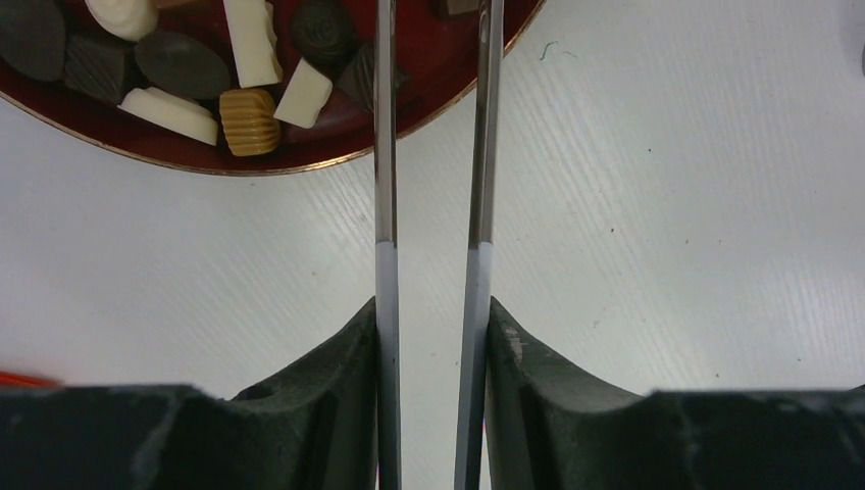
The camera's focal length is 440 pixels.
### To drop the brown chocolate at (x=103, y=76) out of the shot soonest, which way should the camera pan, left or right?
right

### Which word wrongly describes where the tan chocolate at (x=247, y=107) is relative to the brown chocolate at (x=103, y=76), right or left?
left

